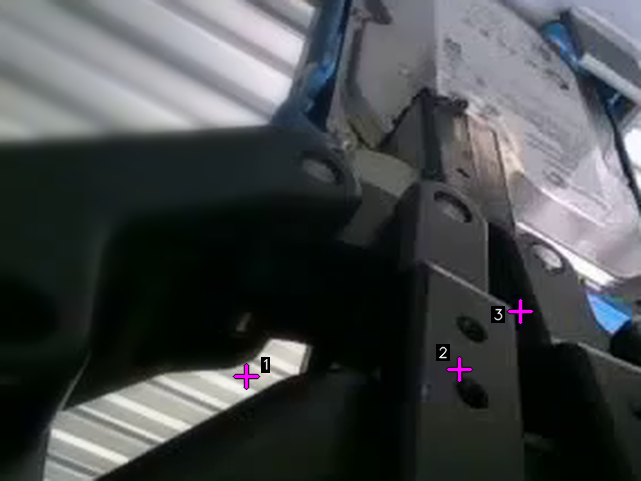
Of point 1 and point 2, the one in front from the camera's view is point 2.
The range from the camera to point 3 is 11.3 centimeters.
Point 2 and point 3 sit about 2.9 centimeters from each other.
